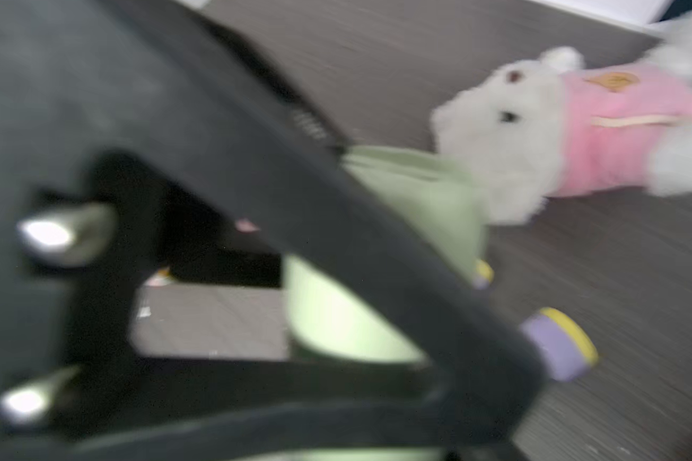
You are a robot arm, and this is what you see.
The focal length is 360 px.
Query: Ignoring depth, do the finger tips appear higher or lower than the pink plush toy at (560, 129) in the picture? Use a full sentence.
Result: In the picture, the finger tips appear lower than the pink plush toy at (560, 129).
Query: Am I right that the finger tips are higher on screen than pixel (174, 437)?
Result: Yes.
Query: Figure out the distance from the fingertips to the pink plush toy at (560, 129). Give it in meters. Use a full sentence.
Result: The Euclidean distance from the gripper fingertips to the pink plush toy at (560, 129) is 0.287 meters.
